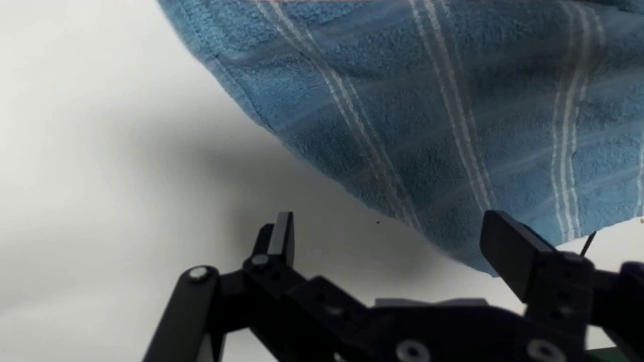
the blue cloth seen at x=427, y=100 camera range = 204 millimetres.
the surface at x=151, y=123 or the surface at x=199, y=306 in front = The surface at x=199, y=306.
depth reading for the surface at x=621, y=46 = 165 millimetres.
